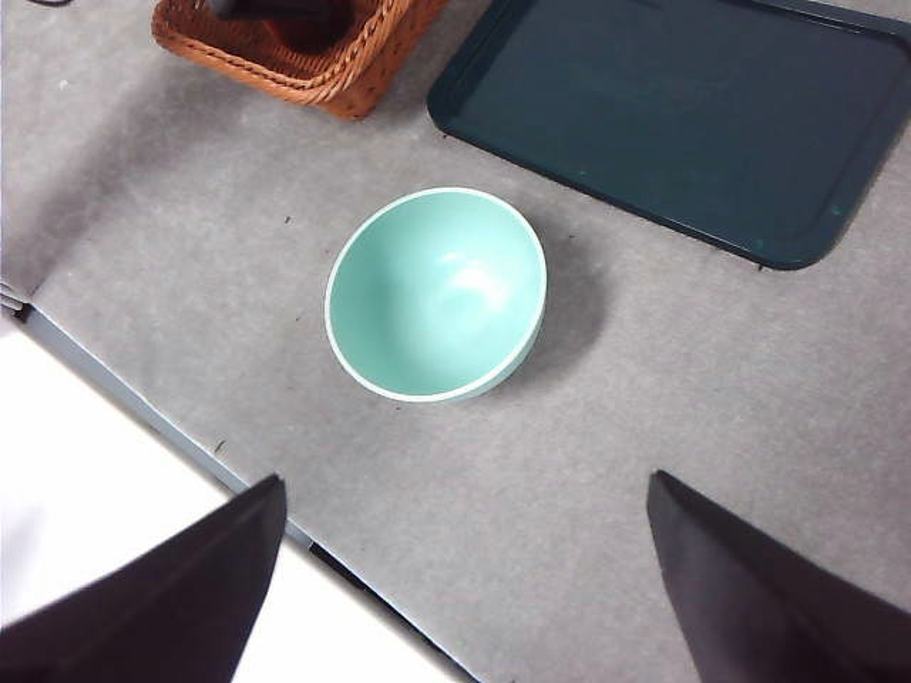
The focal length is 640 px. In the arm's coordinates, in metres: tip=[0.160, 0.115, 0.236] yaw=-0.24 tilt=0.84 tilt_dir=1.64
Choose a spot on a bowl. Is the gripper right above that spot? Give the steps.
Bowl: at (434, 292)
Going straight down, the gripper lands at: (606, 575)
Gap right in the picture ≈ -0.088 m
Gap up in the picture ≈ 0.161 m
Picture right, in the arm's axes = (cos(yaw), sin(yaw)) = (cos(-0.24), sin(-0.24)) = (0.971, -0.238)
Picture up, in the arm's axes = (-sin(yaw), cos(yaw)) = (0.238, 0.971)
Move = gap right * picture right + gap up * picture up = -0.088 * (0.971, -0.238) + 0.161 * (0.238, 0.971) = (-0.047, 0.177) m
Target = tip + move = (0.160, 0.115) + (-0.047, 0.177) = (0.113, 0.292) m
Distance to move = sqrt((-0.047)^2 + 0.177^2) = 0.183 m
Lined up (within 0.02 m)? 0.183 >= 0.02, so no
